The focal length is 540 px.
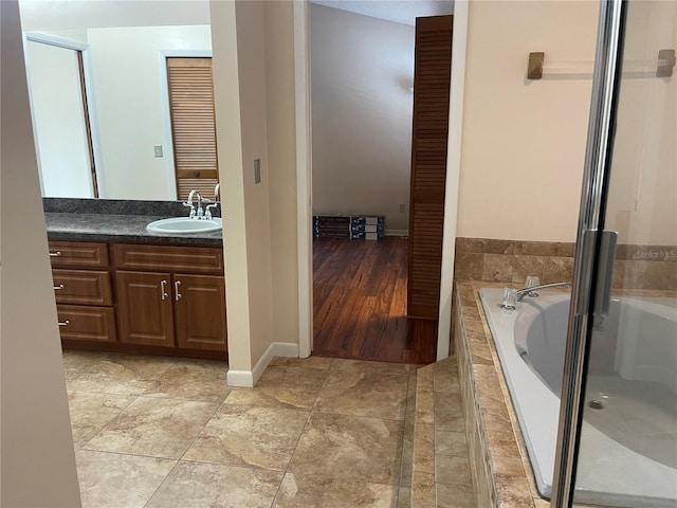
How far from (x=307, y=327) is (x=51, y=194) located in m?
1.94

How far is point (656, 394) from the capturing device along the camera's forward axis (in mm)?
1111

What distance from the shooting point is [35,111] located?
11.4ft

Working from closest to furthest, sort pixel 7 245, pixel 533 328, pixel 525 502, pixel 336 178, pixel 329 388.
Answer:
pixel 7 245 < pixel 525 502 < pixel 533 328 < pixel 329 388 < pixel 336 178

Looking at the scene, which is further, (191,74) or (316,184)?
(316,184)

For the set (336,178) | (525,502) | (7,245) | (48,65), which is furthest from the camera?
(336,178)

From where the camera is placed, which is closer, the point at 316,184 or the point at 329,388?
the point at 329,388

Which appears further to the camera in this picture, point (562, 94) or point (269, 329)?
point (269, 329)

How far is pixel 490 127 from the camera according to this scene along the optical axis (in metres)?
2.70

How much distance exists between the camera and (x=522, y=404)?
1.68m

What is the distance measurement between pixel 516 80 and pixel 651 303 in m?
1.78

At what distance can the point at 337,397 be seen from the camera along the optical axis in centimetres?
276

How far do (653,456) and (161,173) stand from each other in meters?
3.04

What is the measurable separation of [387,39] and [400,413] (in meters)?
5.07

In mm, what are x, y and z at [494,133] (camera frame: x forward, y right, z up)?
(2709, 785, 604)

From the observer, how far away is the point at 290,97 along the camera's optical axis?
288cm

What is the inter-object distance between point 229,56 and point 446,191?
126 centimetres

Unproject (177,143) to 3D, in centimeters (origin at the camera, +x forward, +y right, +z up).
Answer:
(335, -100, 69)

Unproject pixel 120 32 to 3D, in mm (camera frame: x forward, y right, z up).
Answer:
(3244, -1317, 1336)

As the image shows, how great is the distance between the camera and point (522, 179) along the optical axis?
9.04 ft

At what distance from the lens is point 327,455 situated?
2293 millimetres

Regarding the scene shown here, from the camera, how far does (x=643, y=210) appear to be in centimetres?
104

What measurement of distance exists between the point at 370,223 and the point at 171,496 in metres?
4.92
